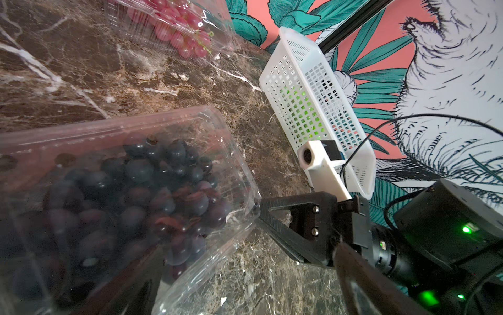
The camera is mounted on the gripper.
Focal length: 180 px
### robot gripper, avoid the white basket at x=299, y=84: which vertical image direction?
down

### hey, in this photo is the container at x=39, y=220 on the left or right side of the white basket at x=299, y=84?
left

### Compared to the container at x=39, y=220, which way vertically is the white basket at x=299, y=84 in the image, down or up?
up

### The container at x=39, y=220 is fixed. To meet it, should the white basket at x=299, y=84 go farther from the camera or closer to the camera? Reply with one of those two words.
closer

